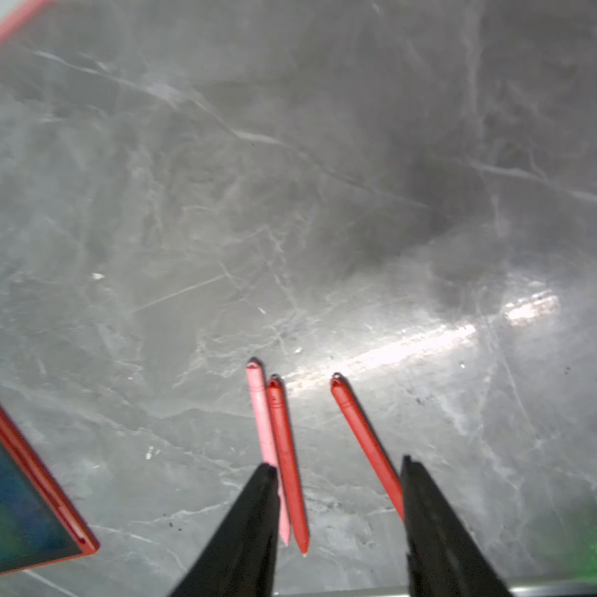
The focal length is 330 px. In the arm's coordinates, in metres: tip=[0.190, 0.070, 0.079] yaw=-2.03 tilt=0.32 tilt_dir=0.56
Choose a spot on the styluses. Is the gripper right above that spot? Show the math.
Styluses: at (287, 454)
Spot straight below the gripper: (363, 357)
Offset right in the picture ≈ -0.042 m
Offset up in the picture ≈ -0.062 m
Picture right, in the arm's axes = (cos(yaw), sin(yaw)) = (cos(-2.03), sin(-2.03)) = (-0.443, -0.896)
Picture up, in the arm's axes = (-sin(yaw), cos(yaw)) = (0.896, -0.443)
Move = offset right × picture right + offset up × picture up = -0.042 × (-0.443, -0.896) + (-0.062) × (0.896, -0.443) = (-0.037, 0.065) m
Target = tip + move = (0.190, 0.070) + (-0.037, 0.065) = (0.153, 0.135) m
Length of the move = √((-0.037)² + 0.065²) = 0.075 m
Lined up (within 0.02 m)? 0.075 ≥ 0.02, so no
